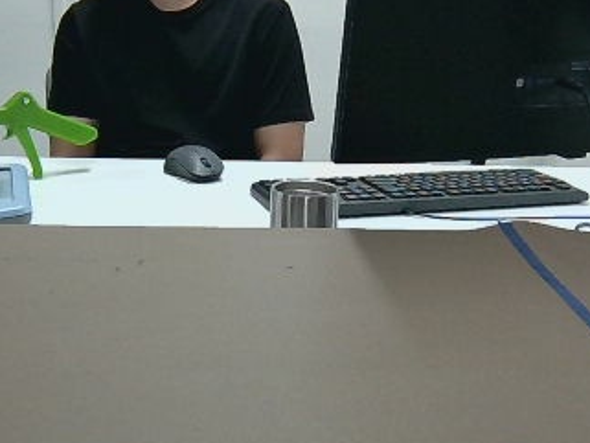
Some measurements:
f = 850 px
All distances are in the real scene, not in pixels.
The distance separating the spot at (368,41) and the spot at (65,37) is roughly 38.9 inches.
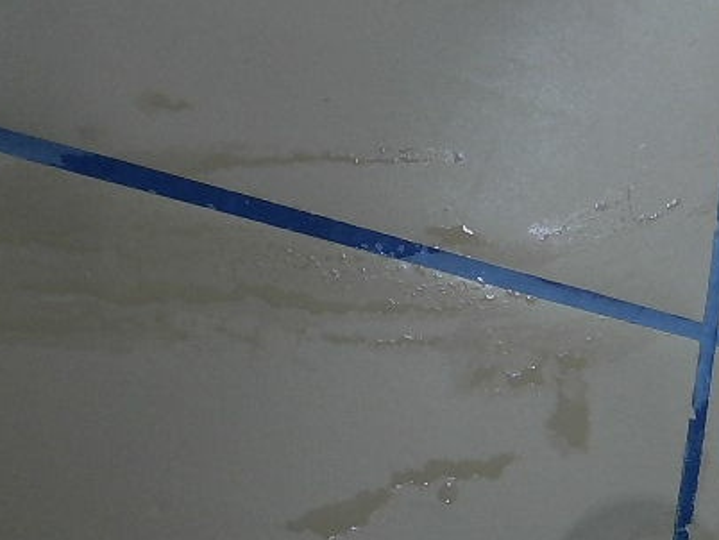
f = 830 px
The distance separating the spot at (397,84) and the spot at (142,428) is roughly 7.7 inches.
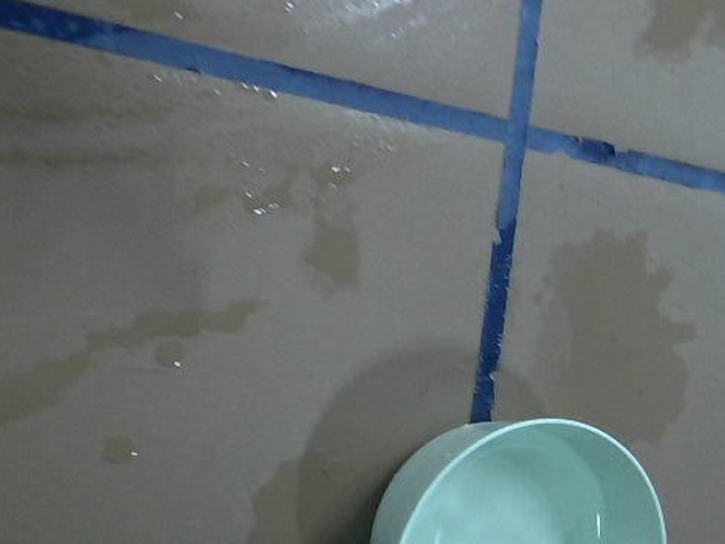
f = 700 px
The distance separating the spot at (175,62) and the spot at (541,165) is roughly 6.1 inches.
